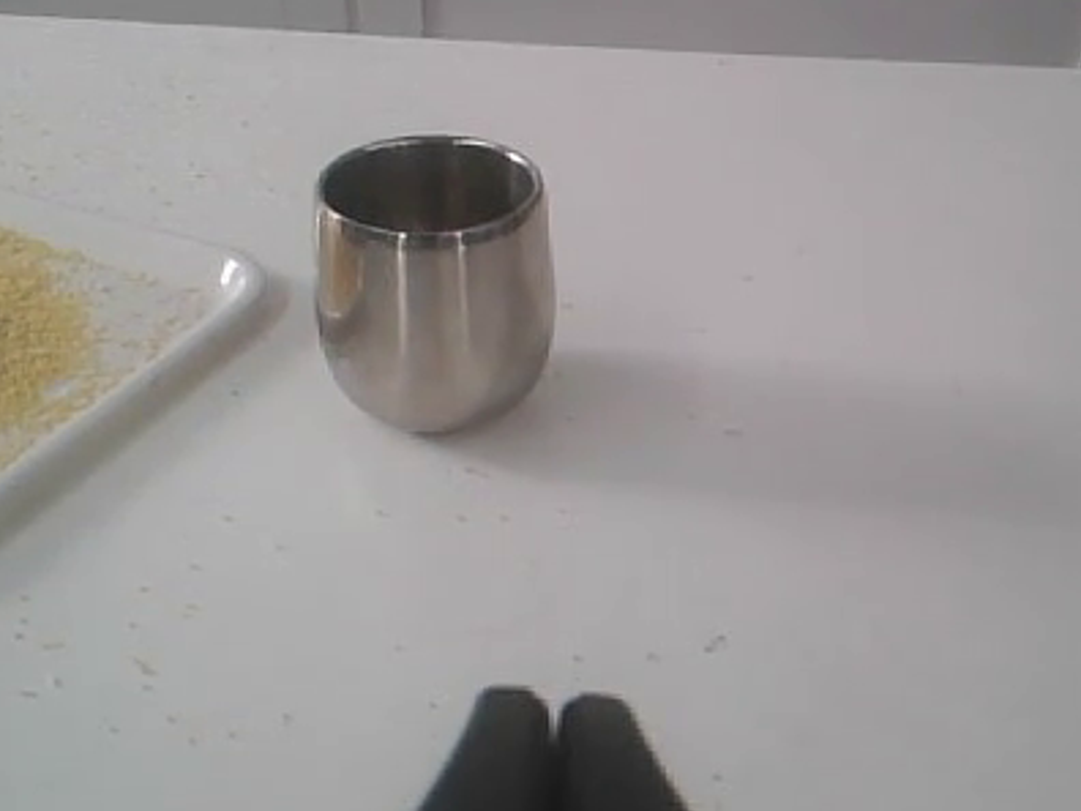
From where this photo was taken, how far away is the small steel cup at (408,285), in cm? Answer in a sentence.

The small steel cup at (408,285) is at a depth of 41.8 cm.

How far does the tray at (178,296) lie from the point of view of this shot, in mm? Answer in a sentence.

In camera coordinates, the tray at (178,296) has a depth of 531 mm.

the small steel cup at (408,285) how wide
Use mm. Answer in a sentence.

The width across the small steel cup at (408,285) works out to 79 mm.

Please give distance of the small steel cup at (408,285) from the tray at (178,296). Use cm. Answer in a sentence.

A straight line from the small steel cup at (408,285) to the tray at (178,296) would be 15.3 cm long.

